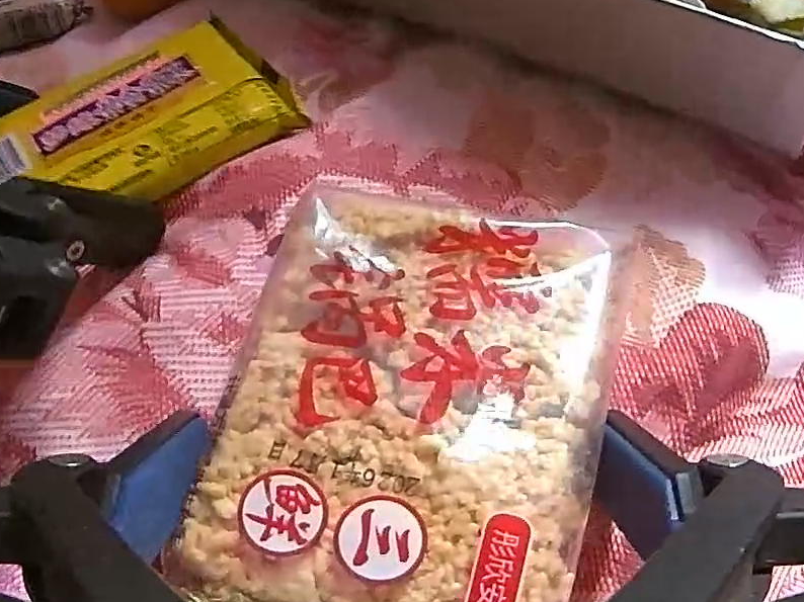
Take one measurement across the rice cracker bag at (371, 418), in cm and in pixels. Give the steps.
Actual size ≈ 6.5 cm
Opposite edges: (226, 395), (597, 454)
Apparent size = √((597 - 226)² + (454 - 395)²) = 376 px
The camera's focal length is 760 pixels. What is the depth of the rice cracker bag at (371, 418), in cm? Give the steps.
Distance = focal length × actual size / apparent size = 760 × 6.5 / 376 = 13.1 cm
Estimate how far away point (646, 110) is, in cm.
21.4
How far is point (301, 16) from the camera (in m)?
0.244
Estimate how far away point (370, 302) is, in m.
0.139
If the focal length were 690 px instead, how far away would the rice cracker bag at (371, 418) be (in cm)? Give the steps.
Distance = focal length × actual size / apparent size = 690 × 6.5 / 376 = 11.9 cm
